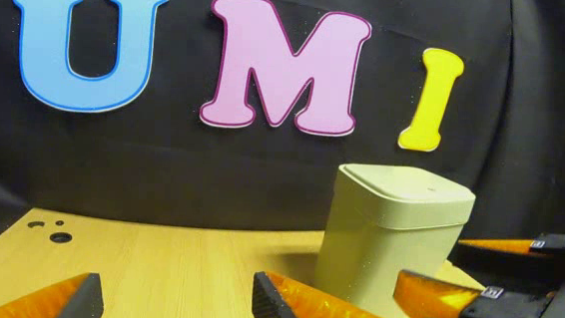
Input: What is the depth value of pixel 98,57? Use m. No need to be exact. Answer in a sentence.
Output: I'd say 0.52m.
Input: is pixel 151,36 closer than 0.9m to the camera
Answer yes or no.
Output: Yes
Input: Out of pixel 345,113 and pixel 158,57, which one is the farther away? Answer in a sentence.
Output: Pixel 345,113 is the farther one.
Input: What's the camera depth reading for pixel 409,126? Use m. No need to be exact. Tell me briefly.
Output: Somewhere near 0.74m.
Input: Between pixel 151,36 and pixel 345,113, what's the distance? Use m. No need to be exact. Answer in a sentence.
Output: It comes to 0.46m.
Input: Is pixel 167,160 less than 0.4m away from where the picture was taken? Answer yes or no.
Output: No
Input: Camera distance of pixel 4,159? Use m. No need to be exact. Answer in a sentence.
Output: It's roughly 0.52m from the lens.
